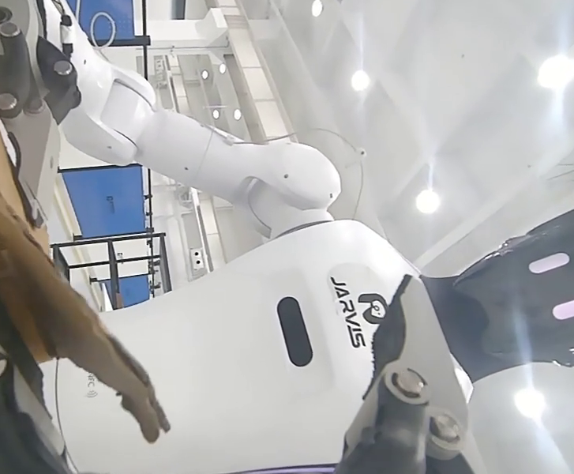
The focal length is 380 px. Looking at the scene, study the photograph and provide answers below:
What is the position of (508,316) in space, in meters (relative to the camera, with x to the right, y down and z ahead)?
(0.243, 0.089, 0.464)

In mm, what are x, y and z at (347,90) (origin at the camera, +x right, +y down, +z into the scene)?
(759, -1893, 5247)

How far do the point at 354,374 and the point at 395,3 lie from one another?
507.6 cm

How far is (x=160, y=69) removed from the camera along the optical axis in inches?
239.77

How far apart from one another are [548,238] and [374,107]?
4.858 meters

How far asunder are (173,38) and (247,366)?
21.479ft

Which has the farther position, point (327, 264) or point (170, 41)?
point (170, 41)

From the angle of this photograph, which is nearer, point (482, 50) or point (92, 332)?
point (92, 332)

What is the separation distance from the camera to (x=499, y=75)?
3957 mm

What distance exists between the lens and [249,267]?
428 millimetres

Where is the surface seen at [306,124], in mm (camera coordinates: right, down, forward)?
(272, -1621, 5732)

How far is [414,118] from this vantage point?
15.079 ft

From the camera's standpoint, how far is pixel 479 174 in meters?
4.355

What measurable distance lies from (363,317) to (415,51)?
4794mm

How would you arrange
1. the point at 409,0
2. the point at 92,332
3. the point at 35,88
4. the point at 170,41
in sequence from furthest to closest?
the point at 170,41, the point at 409,0, the point at 35,88, the point at 92,332

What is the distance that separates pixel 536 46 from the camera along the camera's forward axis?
3.684 meters

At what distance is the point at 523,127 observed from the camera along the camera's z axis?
3978 millimetres

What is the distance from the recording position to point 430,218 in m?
4.773

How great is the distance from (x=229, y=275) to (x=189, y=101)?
640.9cm

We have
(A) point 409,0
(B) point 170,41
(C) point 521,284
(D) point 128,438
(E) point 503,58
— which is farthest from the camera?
(B) point 170,41

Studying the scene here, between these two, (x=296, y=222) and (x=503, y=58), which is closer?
(x=296, y=222)

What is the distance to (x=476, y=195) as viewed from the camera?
14.490ft

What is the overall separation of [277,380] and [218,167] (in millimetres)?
290
